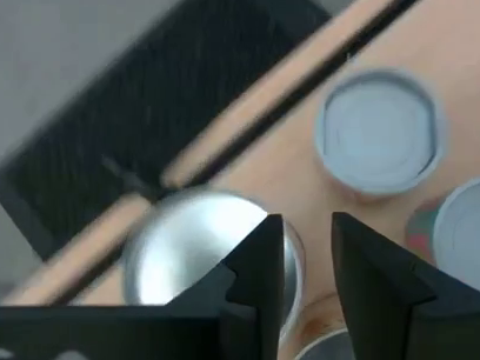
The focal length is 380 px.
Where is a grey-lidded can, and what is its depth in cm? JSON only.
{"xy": [380, 118], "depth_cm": 19.2}
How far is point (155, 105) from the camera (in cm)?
60.2
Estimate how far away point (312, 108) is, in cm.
25.0
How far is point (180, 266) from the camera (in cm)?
14.1
